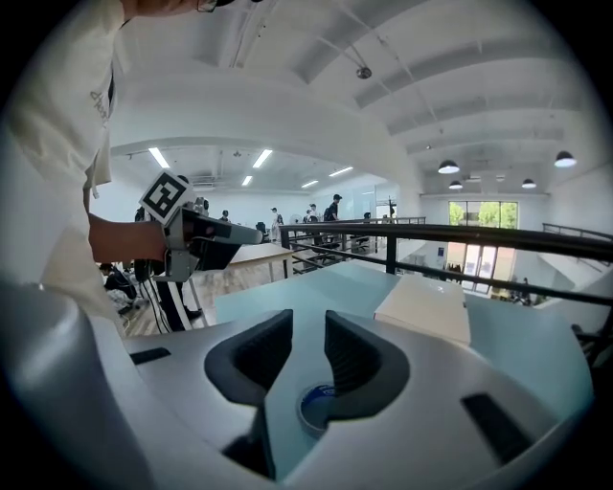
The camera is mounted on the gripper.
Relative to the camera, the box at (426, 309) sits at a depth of 29.9 cm.
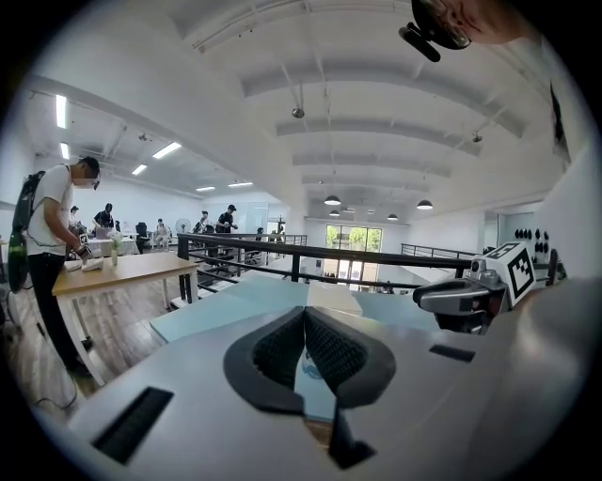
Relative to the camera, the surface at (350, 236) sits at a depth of 620.5 cm.
